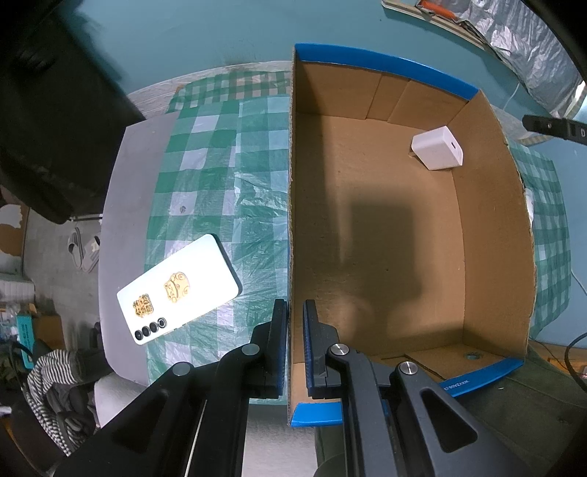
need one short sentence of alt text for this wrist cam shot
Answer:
A black gripper reaches over a table with an open box and a phone on a checked cloth.
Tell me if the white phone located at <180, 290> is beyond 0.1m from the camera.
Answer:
Yes.
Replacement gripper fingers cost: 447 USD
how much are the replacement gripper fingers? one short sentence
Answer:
The replacement gripper fingers cost 447 USD.
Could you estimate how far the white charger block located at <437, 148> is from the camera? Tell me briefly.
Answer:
I'd say 0.199m.
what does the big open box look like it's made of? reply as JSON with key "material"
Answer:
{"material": "cardboard"}
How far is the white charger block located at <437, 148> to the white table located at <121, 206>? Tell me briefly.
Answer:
Looks like 0.405m.
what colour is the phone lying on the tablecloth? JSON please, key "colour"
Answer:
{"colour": "white"}
